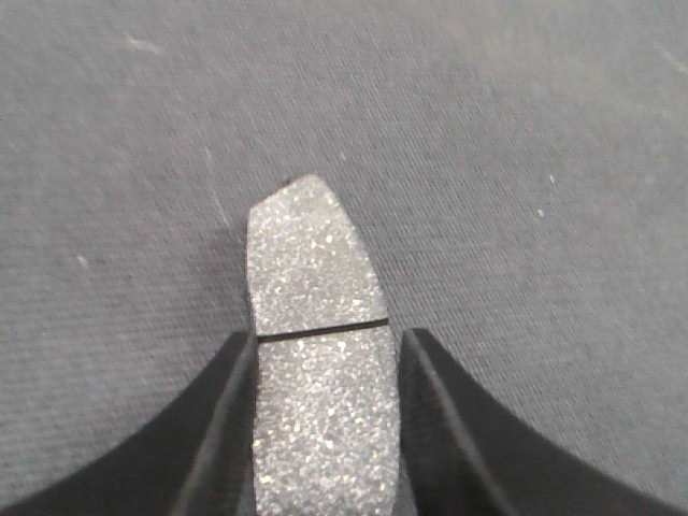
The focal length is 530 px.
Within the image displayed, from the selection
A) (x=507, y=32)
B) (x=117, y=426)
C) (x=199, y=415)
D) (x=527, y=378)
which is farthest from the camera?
(x=507, y=32)

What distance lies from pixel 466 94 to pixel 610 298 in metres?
0.091

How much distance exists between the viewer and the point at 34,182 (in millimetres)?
159

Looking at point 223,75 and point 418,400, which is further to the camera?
point 223,75

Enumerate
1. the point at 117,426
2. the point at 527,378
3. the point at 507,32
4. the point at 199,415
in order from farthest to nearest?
the point at 507,32
the point at 527,378
the point at 117,426
the point at 199,415

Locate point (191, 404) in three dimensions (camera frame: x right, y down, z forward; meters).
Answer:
(-0.022, 0.027, 0.085)

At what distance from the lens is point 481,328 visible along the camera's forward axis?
6.93 inches

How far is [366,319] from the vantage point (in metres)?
0.127

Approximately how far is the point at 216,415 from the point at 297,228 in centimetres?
6.3

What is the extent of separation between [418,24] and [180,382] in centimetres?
15.7

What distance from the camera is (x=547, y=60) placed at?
218 mm

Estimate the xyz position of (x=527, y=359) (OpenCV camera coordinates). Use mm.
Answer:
(65, 41, 176)

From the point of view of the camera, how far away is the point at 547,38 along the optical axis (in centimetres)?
22.1

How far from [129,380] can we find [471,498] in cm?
10.7

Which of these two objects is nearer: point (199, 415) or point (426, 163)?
point (199, 415)

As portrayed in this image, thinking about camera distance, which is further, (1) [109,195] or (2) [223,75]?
(2) [223,75]

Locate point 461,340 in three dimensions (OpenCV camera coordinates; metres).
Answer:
(0.042, 0.034, 0.173)

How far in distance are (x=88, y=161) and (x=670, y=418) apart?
208 millimetres

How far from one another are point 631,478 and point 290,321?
12.9 centimetres

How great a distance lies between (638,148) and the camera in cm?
21.3

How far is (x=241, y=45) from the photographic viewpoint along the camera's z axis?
18.9 centimetres

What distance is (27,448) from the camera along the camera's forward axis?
0.453ft

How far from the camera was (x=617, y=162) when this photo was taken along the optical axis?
0.209 meters
